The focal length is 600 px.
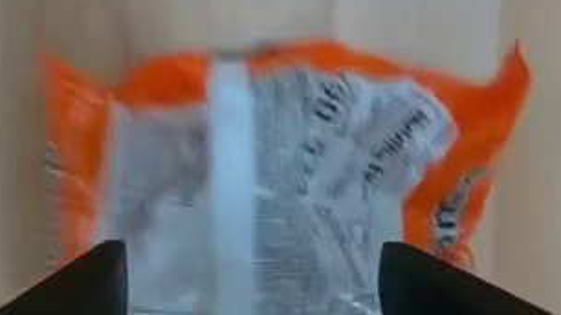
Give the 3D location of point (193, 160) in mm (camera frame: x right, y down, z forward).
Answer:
(-19, 1, 129)

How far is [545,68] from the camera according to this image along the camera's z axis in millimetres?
170

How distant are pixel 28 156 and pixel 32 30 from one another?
3.3 centimetres

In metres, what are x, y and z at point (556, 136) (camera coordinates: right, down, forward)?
(0.074, -0.006, 0.172)

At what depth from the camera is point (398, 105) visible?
138mm

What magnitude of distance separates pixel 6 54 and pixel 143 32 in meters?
0.037

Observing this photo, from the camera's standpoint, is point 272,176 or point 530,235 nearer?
point 272,176

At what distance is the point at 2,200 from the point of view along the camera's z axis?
5.99 inches

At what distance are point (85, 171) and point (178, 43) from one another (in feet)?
0.146

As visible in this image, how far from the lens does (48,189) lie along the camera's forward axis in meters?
0.153

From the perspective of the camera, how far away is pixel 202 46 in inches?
6.17

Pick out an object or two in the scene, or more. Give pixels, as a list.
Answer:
- orange Maruchan packet (275, 229)

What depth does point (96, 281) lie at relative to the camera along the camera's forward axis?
8.3cm

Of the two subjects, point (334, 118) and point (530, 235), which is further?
point (530, 235)

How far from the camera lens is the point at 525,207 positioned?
0.565 ft

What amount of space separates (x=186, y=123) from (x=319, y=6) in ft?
0.178

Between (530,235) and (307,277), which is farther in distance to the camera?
(530,235)

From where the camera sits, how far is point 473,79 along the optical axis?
16.7cm
